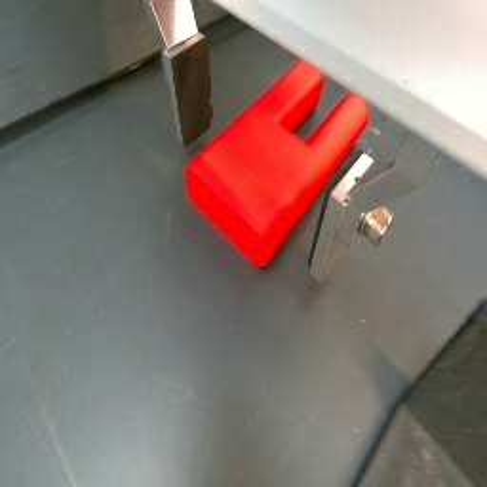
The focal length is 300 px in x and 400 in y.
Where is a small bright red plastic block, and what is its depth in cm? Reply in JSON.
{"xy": [257, 177], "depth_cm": 14.0}
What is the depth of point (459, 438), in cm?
10.3
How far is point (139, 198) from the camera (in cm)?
15.5
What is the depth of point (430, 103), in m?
0.06
